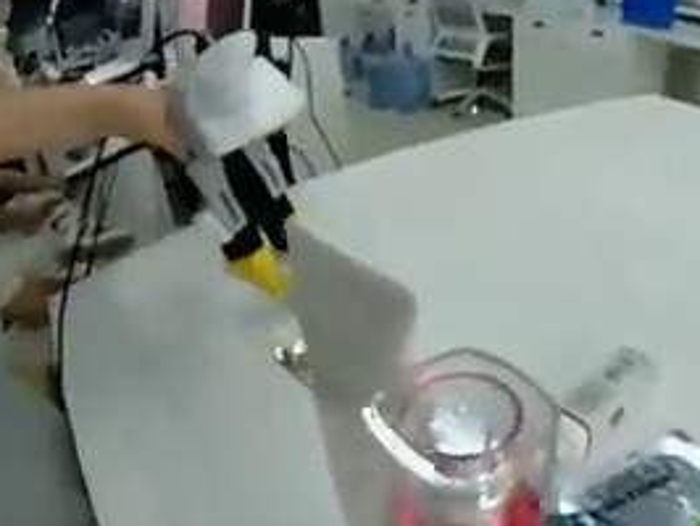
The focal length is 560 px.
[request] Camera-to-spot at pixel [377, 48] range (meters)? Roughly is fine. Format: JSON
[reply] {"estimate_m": 3.8}
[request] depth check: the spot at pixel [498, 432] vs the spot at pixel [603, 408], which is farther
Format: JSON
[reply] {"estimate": "spot at pixel [603, 408]"}
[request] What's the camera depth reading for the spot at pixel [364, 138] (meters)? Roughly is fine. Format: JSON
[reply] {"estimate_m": 3.2}
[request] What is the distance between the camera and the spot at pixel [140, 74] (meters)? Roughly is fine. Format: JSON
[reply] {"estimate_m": 1.4}
